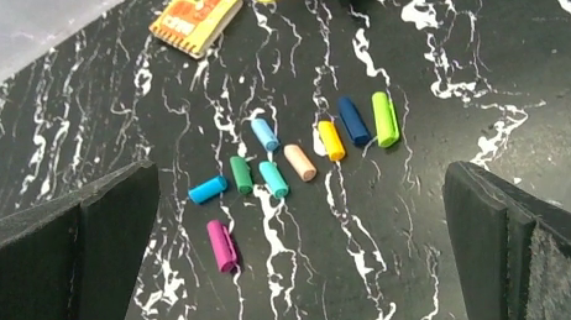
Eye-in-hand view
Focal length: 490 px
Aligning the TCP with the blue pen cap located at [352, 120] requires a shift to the right.
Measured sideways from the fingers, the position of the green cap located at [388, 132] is 5.2 centimeters to the right.
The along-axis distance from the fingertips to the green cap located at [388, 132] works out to 12.1 centimeters.
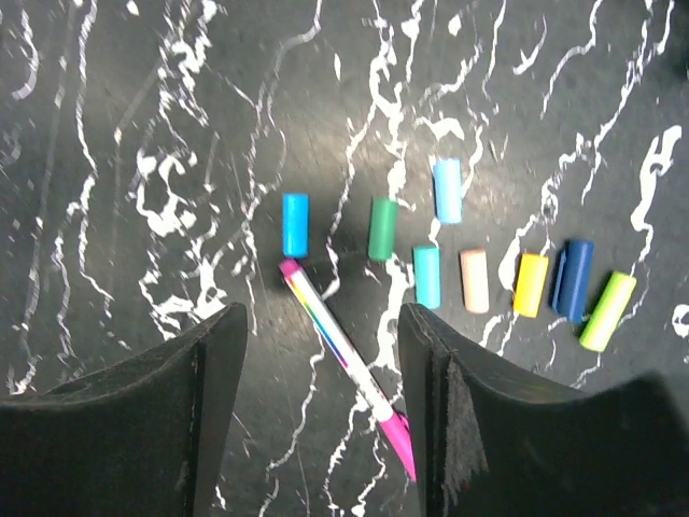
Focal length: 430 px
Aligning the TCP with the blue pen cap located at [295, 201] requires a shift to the left.
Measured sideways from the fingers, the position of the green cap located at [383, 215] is 2.8 centimeters to the right.
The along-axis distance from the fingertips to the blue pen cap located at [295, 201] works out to 7.3 centimeters.
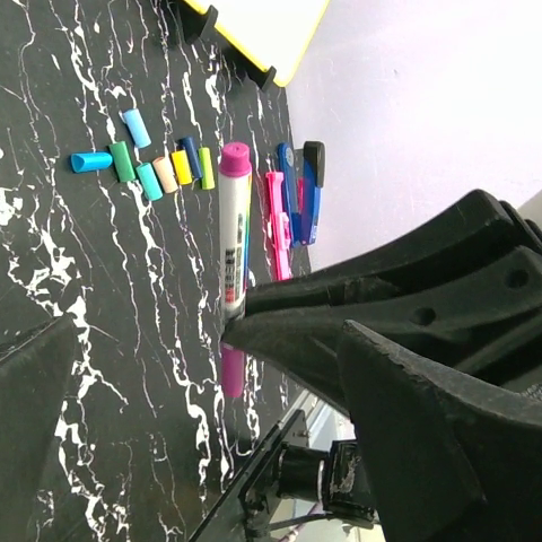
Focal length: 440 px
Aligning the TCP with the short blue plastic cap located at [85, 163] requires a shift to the left.
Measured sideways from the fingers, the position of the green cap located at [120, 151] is 6.8 centimeters to the left.
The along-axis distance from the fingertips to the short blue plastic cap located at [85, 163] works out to 17.3 centimeters.
